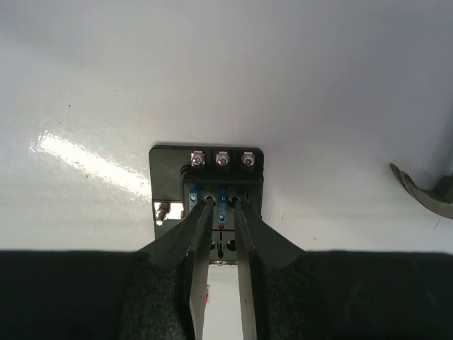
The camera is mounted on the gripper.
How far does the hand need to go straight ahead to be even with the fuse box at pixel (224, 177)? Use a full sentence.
Along the gripper's pointing direction, the fuse box at pixel (224, 177) lies ahead of the fingertips by 0.8in.
